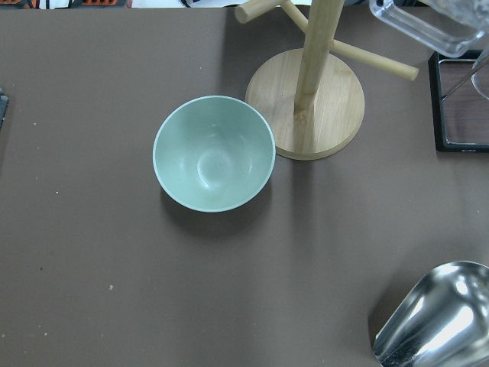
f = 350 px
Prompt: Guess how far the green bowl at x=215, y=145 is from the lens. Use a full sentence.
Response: The estimated depth of the green bowl at x=215, y=145 from the camera is 43.7 centimeters.

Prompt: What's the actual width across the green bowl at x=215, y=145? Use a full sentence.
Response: The breadth of the green bowl at x=215, y=145 is about 13.4 centimeters.

